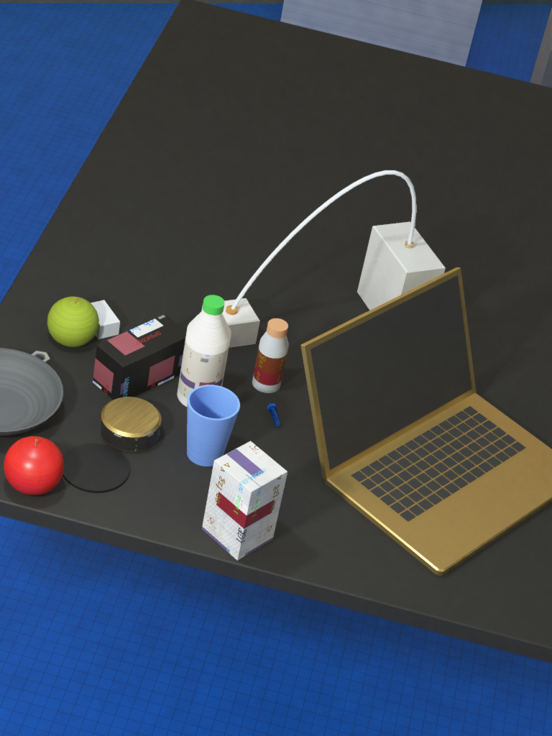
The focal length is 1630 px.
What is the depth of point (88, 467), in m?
2.245
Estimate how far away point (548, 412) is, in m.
2.501
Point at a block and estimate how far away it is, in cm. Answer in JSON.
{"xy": [106, 320], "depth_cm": 246.0}
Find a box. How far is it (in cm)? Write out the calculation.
Location: (139, 358)
Opposite edges: (92, 381), (185, 339)
Apparent span = sqrt((185 - 92)**2 + (381 - 339)**2) = 102 px
Actual span ~ 14.8 cm
Distance = focal length * actual span / apparent span = 1630 * 14.8 / 102 = 236.5 cm
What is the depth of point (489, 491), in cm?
232.4
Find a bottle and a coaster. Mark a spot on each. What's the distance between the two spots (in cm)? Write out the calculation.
Bottle: pixel (271, 357), depth ~ 238.8 cm
Coaster: pixel (95, 468), depth ~ 224.6 cm
Offset across the image ~ 28.7 cm
Depth offset = 238.8 - 224.6 = 14.2 cm
Straight-line distance = sqrt(offset across the image**2 + depth offset**2) = sqrt(28.7**2 + 14.2**2) = 32.0 cm
